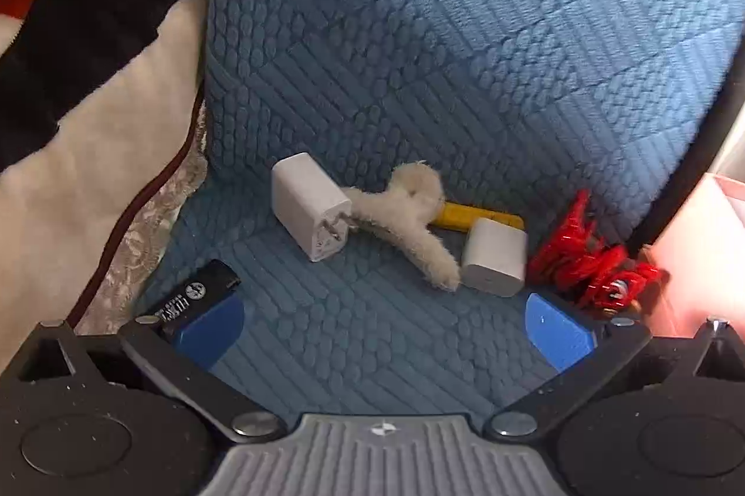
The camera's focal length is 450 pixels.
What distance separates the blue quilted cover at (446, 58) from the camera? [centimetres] 26 centimetres
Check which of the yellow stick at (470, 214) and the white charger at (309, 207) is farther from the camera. the yellow stick
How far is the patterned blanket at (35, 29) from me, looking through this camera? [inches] 5 inches
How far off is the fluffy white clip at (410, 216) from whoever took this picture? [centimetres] 28 centimetres
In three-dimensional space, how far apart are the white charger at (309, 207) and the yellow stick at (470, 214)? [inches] 5 inches
